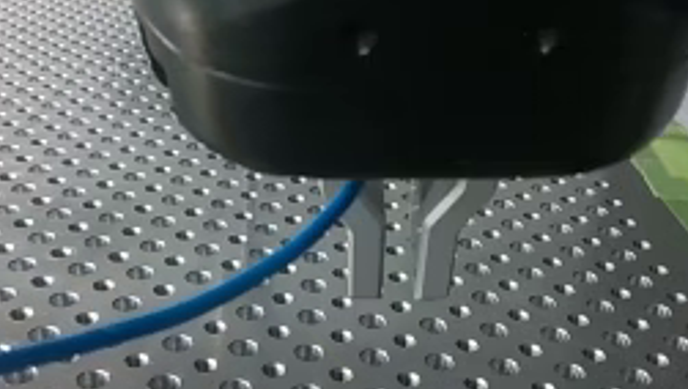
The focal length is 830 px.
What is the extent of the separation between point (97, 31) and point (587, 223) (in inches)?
14.40

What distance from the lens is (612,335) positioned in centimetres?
27.3

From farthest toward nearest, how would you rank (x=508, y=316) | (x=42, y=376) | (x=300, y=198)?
(x=300, y=198) → (x=508, y=316) → (x=42, y=376)

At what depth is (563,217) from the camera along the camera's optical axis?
1.156 feet

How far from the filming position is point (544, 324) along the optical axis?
274mm

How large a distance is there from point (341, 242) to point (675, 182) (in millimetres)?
181

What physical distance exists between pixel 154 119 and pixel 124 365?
20.7 cm

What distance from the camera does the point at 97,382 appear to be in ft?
0.77

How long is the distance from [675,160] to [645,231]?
0.311ft

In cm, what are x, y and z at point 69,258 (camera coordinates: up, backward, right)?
(-2.3, -29.0, -9.6)

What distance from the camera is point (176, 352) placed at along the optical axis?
24.5 centimetres

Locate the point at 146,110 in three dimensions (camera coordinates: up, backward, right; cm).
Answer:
(4.3, -43.3, -10.2)

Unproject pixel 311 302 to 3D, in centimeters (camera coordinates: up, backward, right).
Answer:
(-3.6, -27.6, -1.1)

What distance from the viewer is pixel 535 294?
0.961 feet

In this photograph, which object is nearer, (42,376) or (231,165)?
(42,376)

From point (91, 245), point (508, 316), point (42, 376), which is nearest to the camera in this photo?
point (42, 376)

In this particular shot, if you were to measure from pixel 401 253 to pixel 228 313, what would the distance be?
78 mm

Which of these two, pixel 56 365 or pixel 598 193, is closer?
pixel 56 365

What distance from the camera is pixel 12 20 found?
0.58 metres

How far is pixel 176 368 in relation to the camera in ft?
0.78

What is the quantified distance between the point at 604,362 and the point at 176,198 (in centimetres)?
17.9

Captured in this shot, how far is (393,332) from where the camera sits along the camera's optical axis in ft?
0.86

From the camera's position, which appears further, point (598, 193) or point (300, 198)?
point (598, 193)
